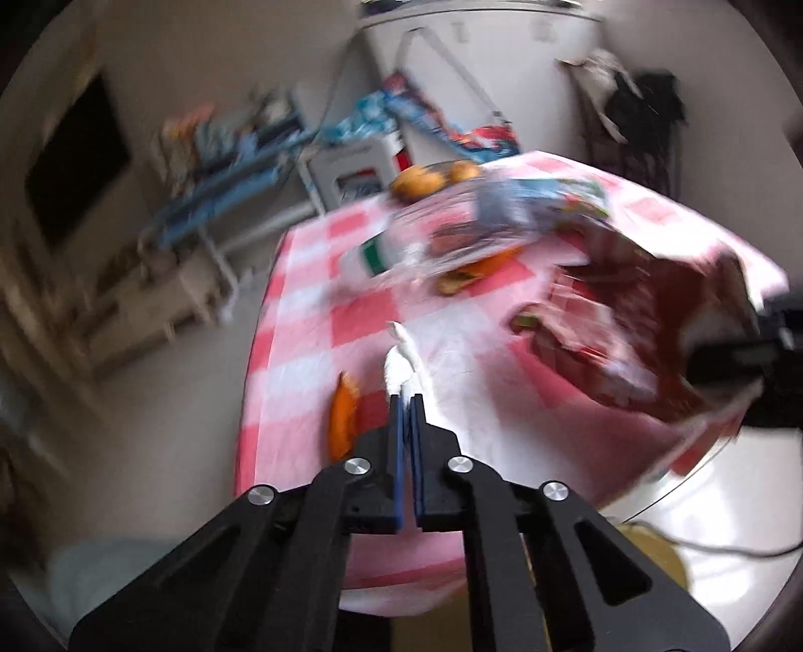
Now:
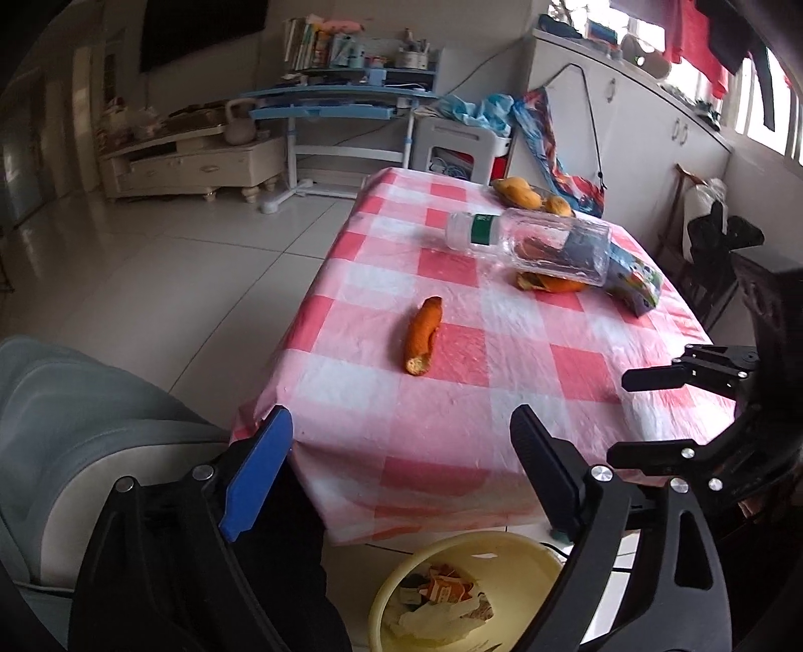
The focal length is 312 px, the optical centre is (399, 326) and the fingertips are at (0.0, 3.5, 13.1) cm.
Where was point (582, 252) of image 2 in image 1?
[492, 214]
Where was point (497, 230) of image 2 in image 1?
[392, 247]
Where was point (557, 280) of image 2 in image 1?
[484, 261]
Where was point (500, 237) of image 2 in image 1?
[400, 252]
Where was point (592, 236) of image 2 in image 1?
[495, 190]
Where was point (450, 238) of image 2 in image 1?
[353, 283]
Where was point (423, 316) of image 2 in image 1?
[334, 405]
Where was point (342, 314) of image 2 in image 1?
[270, 439]
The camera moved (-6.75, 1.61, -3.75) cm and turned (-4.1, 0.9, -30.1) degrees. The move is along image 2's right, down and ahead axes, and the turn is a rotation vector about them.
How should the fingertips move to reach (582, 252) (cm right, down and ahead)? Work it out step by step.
In image 1: (492, 214)
Lens distortion: too large to triangulate
Depth ≈ 22.0 cm
Right of the camera ≈ 15.1 cm
Down from the camera ≈ -6.1 cm
From the fingertips = (right, down, depth) − fingertips = (15.1, -6.1, 22.0) − (0.0, 3.5, 13.1) = (15.1, -9.6, 8.9) cm
Between the fingers? no
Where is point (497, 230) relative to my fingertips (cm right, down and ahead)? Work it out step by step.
In image 1: (392, 247)
Lens distortion: too large to triangulate
Depth ≈ 25.7 cm
Right of the camera ≈ 8.6 cm
Down from the camera ≈ -8.5 cm
From the fingertips = (right, down, depth) − fingertips = (8.6, -8.5, 25.7) − (0.0, 3.5, 13.1) = (8.6, -12.0, 12.6) cm
Between the fingers? no
